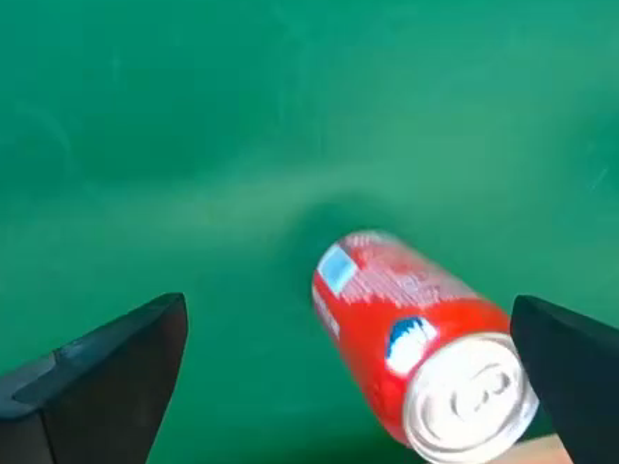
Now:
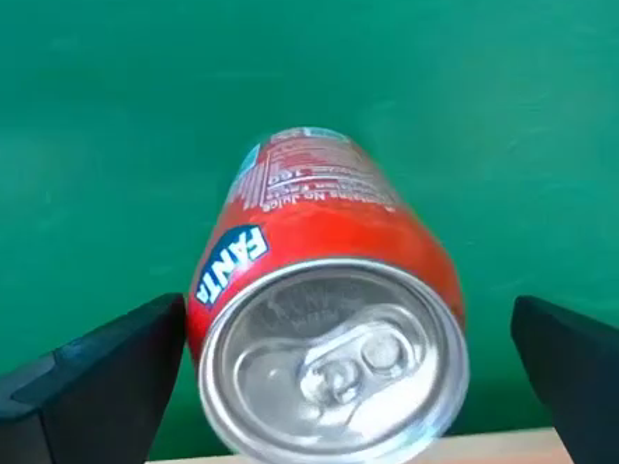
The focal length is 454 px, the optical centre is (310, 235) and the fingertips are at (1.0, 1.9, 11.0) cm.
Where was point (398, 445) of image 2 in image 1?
[503, 438]
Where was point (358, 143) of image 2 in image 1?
[405, 246]
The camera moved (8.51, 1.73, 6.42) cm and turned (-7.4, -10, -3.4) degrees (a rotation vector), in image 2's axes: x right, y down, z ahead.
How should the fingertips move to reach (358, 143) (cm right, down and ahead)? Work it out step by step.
Match in image 1: (405, 246)
Lens distortion: small
Without the rotation = (405, 246) rotated by (7.4, 10, 3.4) degrees = (493, 194)
Parallax in x = 493 - 358 = 135 px
Pixels from centre = 493 - 310 = 183 px
Depth = (focal length * move right - pixels from centre * move ahead) / parallax = (454 * 8.51 - 183 * 6.42) / 135 = (3863.54 - 1174.86) / 135 = 2688.68 / 135 = 19.9 cm
Right of the camera = (x - centre x) * depth / focal length = (358 - 310) * 19.9 / 454 = 2.1 cm
Down from the camera = (y - centre y) * depth / focal length = (143 - 235) * 19.9 / 454 = -4.0 cm
Offset = (right, down, depth) - fingertips = (2.1, -4.0, 19.9) - (1.0, 1.9, 11.0) = (1.1, -5.9, 8.9) cm
If I closed now, would that point be between the fingertips? no
